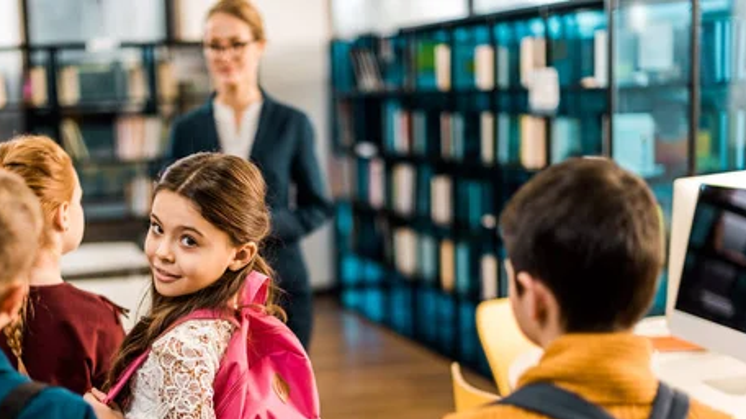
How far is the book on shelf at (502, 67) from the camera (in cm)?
599.0
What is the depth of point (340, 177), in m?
8.648
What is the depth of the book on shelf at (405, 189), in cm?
735.9
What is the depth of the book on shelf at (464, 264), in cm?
657.4
